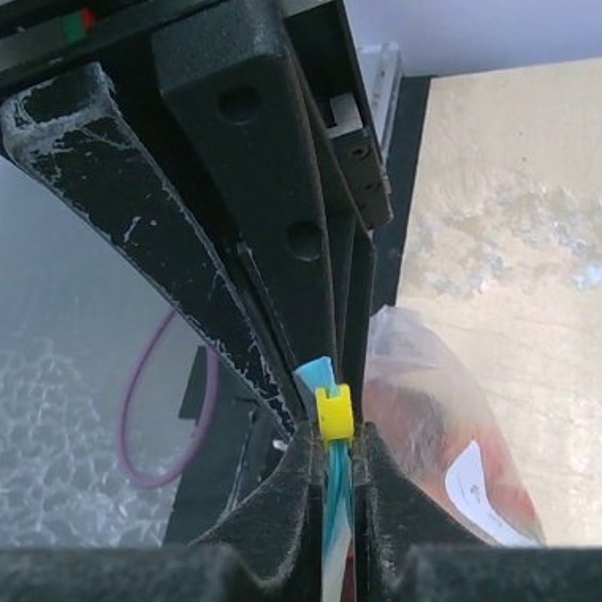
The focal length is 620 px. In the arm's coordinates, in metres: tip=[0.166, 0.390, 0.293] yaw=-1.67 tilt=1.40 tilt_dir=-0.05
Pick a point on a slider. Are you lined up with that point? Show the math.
Slider: pixel (333, 409)
Where the gripper would land if it went straight down: (474, 599)
Gap right in the picture ≈ 0.000 m
Gap up in the picture ≈ 0.004 m
Picture right, in the arm's axes = (cos(yaw), sin(yaw)) = (cos(-1.67), sin(-1.67)) = (-0.099, -0.995)
Picture up, in the arm's axes = (-sin(yaw), cos(yaw)) = (0.995, -0.099)
Move = gap right × picture right + gap up × picture up = 0.000 × (-0.099, -0.995) + 0.004 × (0.995, -0.099) = (0.004, 0.000) m
New position = tip + move = (0.166, 0.390) + (0.004, 0.000) = (0.170, 0.390) m
Distance to move = √(0.004² + 0.000²) = 0.004 m
Lined up (within 0.02 m)? 0.004 < 0.02, so yes
